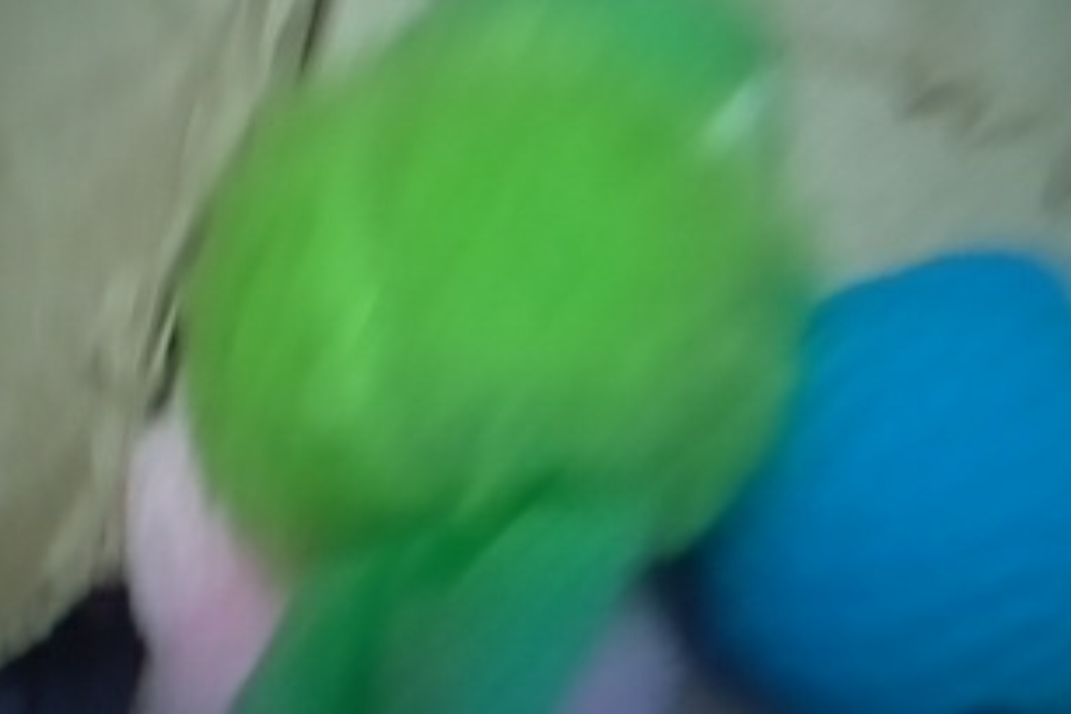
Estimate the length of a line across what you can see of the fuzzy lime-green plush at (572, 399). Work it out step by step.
Actual span ≈ 4.1 cm
Edge pixels: (200, 457), (795, 366)
Apparent span = √((795 - 200)² + (457 - 366)²) = 602 px
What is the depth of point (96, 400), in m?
0.112
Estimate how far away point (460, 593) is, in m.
0.066
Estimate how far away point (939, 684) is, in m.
0.083
